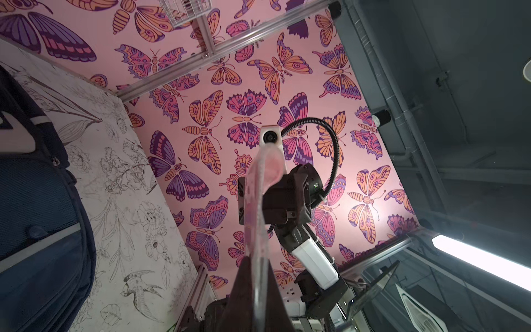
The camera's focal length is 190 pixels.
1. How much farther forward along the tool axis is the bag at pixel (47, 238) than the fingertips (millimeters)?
98 mm
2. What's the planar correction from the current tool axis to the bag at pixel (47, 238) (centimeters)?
Left: 24.0 cm, down: 8.4 cm
